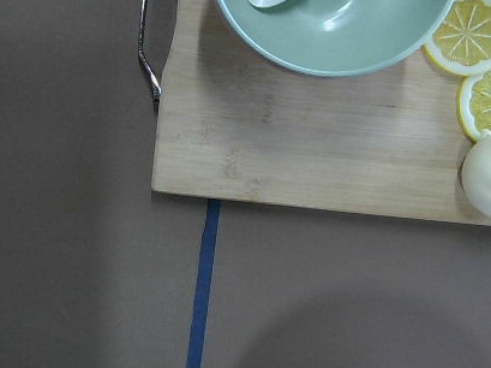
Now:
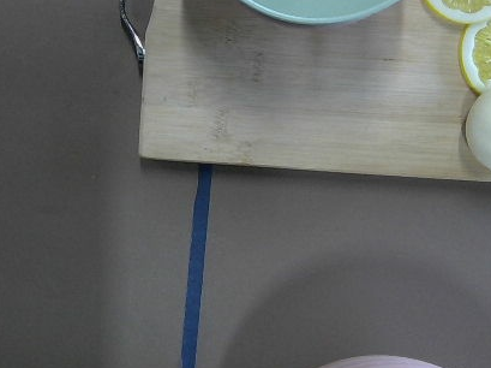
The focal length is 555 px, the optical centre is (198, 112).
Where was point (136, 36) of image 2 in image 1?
[153, 76]
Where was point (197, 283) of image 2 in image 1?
[202, 313]
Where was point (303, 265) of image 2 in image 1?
[304, 299]
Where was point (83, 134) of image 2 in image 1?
[98, 166]
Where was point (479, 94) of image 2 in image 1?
[475, 142]
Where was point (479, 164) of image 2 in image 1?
[474, 208]
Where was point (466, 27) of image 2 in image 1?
[464, 78]
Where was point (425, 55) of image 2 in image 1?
[425, 104]
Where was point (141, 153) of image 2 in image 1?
[153, 187]
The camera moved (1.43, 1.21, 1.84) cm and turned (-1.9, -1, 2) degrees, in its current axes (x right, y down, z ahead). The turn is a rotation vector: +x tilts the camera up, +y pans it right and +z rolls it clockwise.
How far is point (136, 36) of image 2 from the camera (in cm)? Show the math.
In image 1: (153, 76)
Lens distortion: small
Without the rotation = (153, 76) rotated by (1.9, 1, -2) degrees = (161, 59)
Parallax in x = 161 - 136 = 25 px
Pixels from centre = 161 - 198 = -37 px
Depth = (focal length * move right - pixels from centre * move ahead) / parallax = (555 * 1.43 - (-37) * 1.84) / 25 = (793.65 - (-68.08)) / 25 = 861.73 / 25 = 34.5 cm
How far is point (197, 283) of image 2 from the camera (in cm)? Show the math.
In image 1: (202, 313)
Lens distortion: small
Without the rotation = (202, 313) rotated by (1.9, 1, -2) degrees = (218, 292)
Parallax in x = 218 - 197 = 21 px
Pixels from centre = 218 - 198 = 20 px
Depth = (focal length * move right - pixels from centre * move ahead) / parallax = (555 * 1.43 - 20 * 1.84) / 21 = (793.65 - 36.8) / 21 = 756.85 / 21 = 36.0 cm
